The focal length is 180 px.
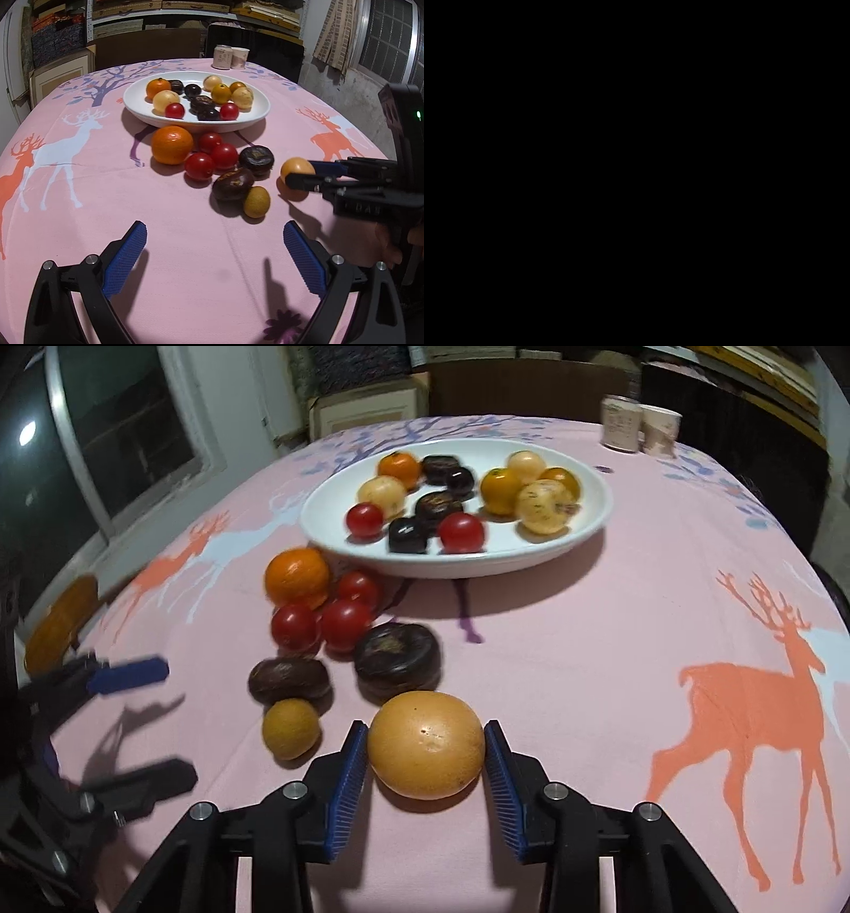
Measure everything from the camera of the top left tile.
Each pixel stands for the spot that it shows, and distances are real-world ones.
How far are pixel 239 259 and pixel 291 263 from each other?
0.159 feet

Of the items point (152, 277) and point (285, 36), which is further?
point (285, 36)

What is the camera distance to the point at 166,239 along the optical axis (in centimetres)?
13.8

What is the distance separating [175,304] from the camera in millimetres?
100

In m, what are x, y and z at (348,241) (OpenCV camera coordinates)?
(0.155, 0.079, 0.144)

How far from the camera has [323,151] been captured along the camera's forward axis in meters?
0.26

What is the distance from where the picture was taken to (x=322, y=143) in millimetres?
281

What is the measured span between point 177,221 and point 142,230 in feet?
0.16

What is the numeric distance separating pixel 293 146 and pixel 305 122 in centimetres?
12.3

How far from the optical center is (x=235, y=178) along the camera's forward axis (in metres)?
0.15

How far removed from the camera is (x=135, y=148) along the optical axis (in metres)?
0.21

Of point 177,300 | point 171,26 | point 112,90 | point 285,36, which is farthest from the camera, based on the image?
point 285,36

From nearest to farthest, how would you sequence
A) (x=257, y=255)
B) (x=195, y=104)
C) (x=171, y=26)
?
(x=257, y=255), (x=195, y=104), (x=171, y=26)

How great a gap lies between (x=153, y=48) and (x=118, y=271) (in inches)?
56.82

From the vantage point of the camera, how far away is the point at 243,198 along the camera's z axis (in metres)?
0.16

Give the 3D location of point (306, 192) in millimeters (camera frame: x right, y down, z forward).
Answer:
(114, 25, 191)

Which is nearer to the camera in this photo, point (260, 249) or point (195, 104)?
point (260, 249)

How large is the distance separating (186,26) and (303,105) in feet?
4.25

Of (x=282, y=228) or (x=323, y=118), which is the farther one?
(x=323, y=118)

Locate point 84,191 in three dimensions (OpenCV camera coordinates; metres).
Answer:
(-0.137, 0.020, 0.154)

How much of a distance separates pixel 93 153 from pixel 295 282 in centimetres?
27.0

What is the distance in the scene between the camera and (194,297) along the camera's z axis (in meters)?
0.11

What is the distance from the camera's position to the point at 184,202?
0.17 meters
